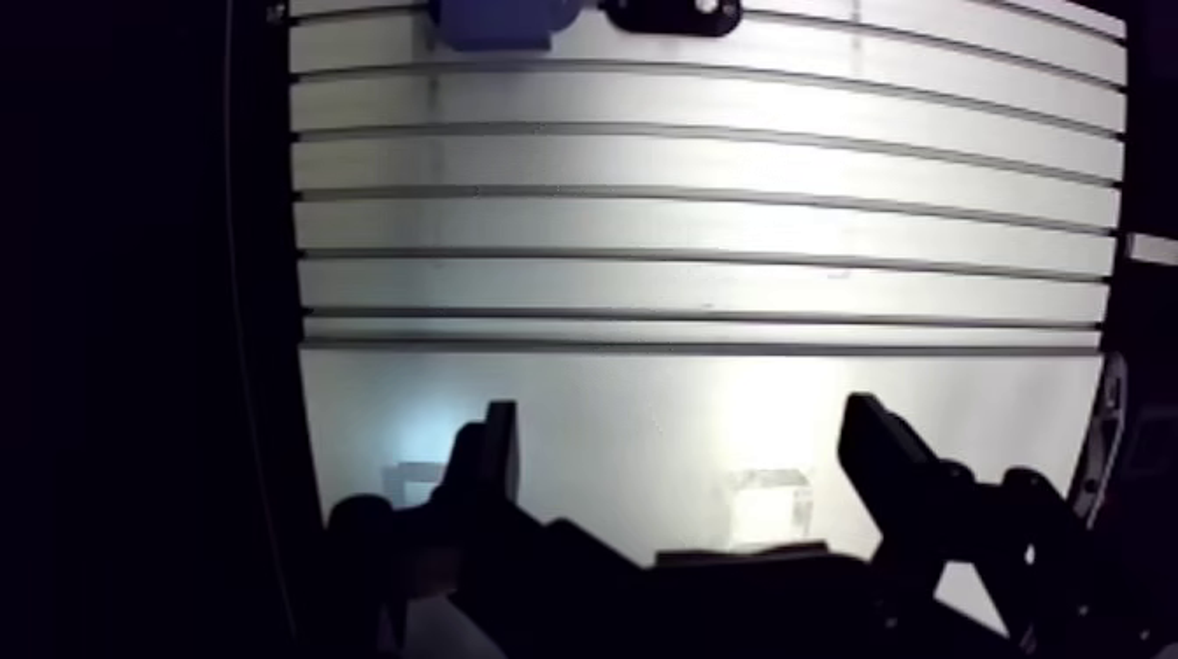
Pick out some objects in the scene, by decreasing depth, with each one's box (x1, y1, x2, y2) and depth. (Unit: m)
1. white plastic strip: [305, 315, 1099, 349]; 0.560 m
2. white plastic strip: [300, 259, 1106, 322]; 0.547 m
3. white plastic strip: [294, 198, 1115, 277]; 0.533 m
4. white plastic strip: [293, 135, 1118, 228]; 0.517 m
5. white plastic strip: [291, 72, 1124, 179]; 0.502 m
6. white plastic strip: [291, 12, 1124, 131]; 0.489 m

